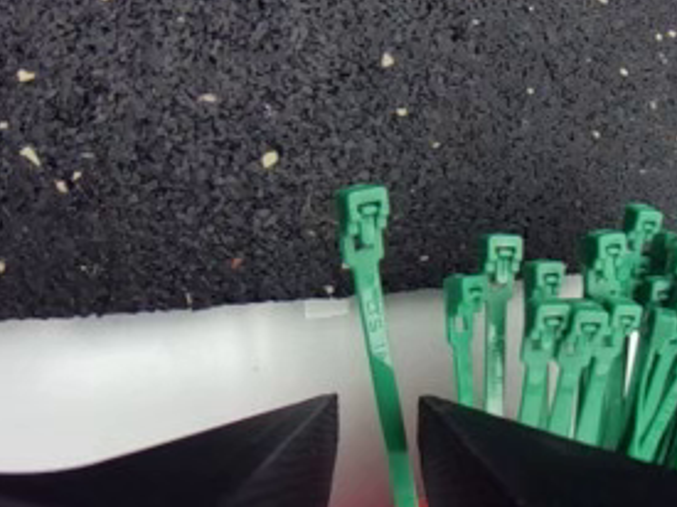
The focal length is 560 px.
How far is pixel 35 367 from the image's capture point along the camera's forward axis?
0.140 meters

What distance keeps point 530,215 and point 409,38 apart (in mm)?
74

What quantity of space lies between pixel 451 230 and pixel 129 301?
0.328 feet

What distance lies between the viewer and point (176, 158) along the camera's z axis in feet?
0.463

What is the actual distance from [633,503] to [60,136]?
0.141 metres

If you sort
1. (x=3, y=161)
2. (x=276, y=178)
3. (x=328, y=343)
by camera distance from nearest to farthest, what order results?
(x=3, y=161) → (x=276, y=178) → (x=328, y=343)

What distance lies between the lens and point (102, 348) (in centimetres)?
14.7

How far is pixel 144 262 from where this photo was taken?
0.462 feet

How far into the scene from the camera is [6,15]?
0.386ft

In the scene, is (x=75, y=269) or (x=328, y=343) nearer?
(x=75, y=269)

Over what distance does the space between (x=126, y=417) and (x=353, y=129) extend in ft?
0.354

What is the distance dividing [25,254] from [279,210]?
70 mm

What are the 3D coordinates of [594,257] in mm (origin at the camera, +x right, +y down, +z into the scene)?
(55, 1, 112)

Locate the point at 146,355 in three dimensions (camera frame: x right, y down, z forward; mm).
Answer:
(-55, 29, 153)

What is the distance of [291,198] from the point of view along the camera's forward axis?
0.155 metres

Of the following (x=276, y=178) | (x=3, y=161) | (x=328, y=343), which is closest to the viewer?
(x=3, y=161)

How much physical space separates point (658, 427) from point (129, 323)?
0.478 ft

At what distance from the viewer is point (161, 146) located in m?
0.139

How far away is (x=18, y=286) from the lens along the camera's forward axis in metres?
0.129

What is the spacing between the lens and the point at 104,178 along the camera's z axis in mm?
134

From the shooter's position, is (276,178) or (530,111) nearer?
(276,178)

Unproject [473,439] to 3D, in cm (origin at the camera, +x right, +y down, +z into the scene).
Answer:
(1.8, 2.5, 6.9)

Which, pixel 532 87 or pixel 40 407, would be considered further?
pixel 532 87
